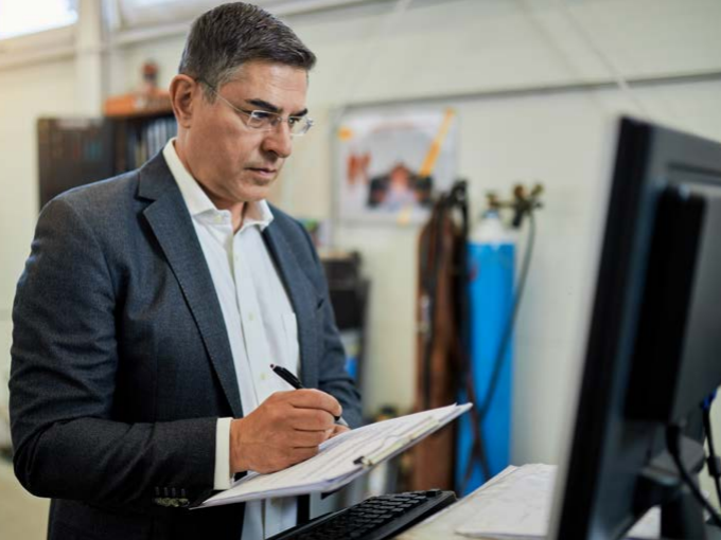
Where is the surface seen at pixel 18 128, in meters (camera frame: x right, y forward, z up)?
(-2.25, 4.63, 0.93)

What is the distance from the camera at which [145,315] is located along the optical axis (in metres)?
1.09

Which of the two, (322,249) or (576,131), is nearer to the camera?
(576,131)

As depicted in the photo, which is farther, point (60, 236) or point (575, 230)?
point (575, 230)

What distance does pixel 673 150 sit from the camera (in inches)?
23.7

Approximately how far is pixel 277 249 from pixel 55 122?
2.81 m

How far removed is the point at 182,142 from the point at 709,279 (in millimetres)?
943

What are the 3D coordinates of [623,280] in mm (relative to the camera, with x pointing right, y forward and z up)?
(203, 550, -8)

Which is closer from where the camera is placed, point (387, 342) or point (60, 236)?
point (60, 236)

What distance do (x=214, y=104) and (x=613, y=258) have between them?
864 mm

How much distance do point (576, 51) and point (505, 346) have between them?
1.21m

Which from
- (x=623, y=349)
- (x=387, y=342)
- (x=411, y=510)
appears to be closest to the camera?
(x=623, y=349)

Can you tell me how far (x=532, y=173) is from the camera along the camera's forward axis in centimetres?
300

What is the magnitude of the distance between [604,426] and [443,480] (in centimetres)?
250

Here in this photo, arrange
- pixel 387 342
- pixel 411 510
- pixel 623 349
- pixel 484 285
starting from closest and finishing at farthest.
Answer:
pixel 623 349, pixel 411 510, pixel 484 285, pixel 387 342

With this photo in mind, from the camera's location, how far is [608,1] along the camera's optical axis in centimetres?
274

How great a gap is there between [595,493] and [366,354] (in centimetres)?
298

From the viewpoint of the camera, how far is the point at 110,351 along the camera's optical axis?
1.06 metres

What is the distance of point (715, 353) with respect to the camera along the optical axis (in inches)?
27.7

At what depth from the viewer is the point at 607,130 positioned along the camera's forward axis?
56 cm

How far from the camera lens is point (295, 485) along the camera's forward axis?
0.77 meters

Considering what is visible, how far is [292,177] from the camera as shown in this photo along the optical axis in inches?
146

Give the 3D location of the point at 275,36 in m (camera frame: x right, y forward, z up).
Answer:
(-0.15, 1.22, 0.40)
